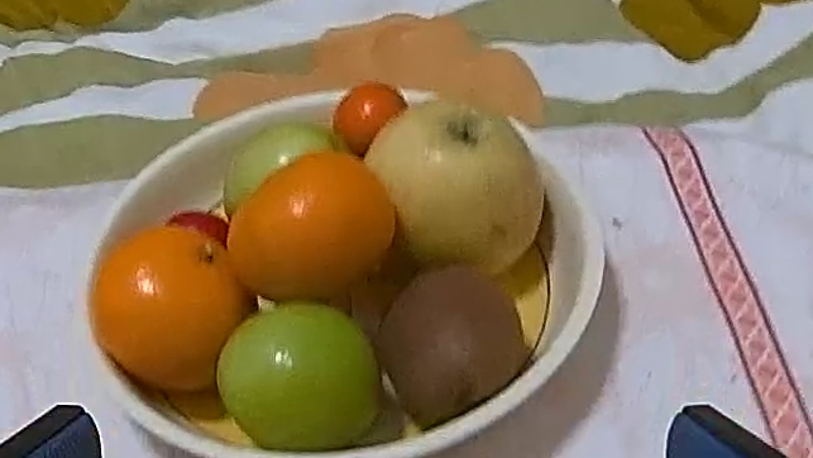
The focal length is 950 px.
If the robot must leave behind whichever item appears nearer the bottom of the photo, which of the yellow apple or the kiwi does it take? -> the yellow apple
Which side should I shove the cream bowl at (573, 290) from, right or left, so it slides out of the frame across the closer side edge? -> left
